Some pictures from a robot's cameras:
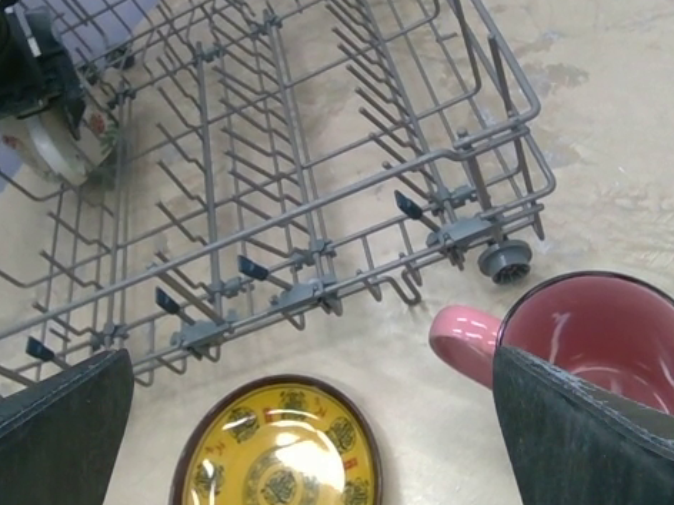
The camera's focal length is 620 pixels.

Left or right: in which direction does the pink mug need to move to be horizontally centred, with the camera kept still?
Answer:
left
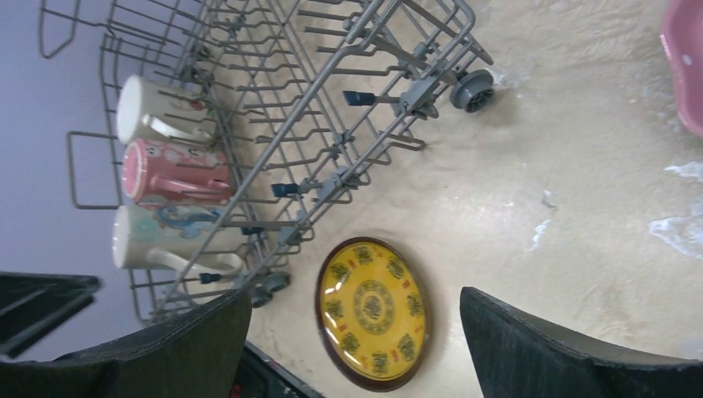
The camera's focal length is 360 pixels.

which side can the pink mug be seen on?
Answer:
left
